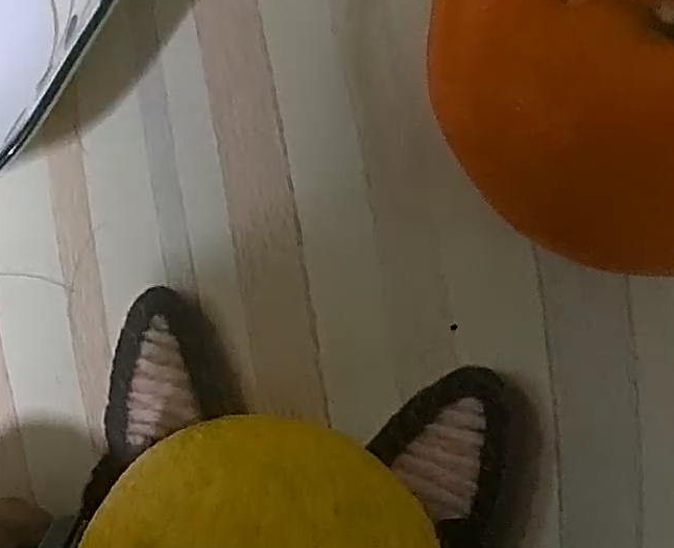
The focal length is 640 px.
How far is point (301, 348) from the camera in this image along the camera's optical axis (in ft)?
0.42

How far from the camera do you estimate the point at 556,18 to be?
0.07 metres

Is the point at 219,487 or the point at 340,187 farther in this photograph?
the point at 340,187

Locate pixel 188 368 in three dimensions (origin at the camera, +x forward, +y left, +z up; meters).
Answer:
(0.133, 0.031, -0.020)

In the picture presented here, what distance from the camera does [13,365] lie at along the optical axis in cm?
14.4

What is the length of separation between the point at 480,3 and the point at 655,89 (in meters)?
0.03

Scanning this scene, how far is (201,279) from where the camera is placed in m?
0.13

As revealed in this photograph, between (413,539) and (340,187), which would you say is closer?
(413,539)

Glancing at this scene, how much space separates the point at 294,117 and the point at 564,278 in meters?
0.06

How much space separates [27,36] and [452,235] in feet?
0.34

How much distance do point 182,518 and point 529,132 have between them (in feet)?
0.22

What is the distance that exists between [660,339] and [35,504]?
149mm

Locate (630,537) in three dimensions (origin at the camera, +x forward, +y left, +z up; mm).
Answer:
(111, -60, -50)

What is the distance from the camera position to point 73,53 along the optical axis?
0.10m

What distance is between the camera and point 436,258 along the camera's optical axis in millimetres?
121

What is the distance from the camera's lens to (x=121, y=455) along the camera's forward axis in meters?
0.14

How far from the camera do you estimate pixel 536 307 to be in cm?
11.7

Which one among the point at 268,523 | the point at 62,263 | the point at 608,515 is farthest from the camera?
the point at 62,263

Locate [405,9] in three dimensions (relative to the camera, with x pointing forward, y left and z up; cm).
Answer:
(12.1, -1.5, 5.3)

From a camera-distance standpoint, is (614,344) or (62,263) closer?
(614,344)

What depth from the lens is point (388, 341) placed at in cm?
12.3

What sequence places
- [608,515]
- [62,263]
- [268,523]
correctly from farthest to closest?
[62,263] > [608,515] > [268,523]

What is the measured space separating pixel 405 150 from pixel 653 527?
89 mm
